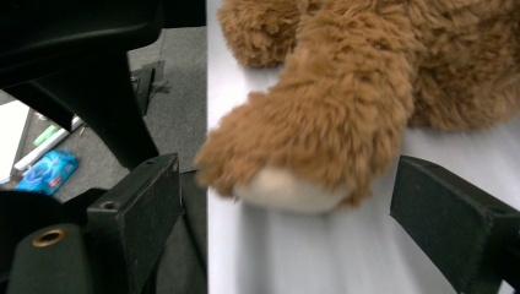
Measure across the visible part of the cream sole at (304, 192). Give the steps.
True size ~ 4.0 cm
Opposite edges: (248, 183), (343, 199)
Apparent size = sqrt((343 - 248)**2 + (199 - 183)**2) = 96 px
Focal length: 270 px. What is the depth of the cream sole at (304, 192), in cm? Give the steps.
Depth = focal length * true size / apparent size = 270 * 4.0 / 96 = 11.2 cm
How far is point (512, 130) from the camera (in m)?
0.147
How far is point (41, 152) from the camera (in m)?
1.077
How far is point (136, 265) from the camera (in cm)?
6.7
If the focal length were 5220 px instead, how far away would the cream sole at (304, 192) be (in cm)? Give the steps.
Depth = focal length * true size / apparent size = 5220 * 4.0 / 96 = 217.5 cm
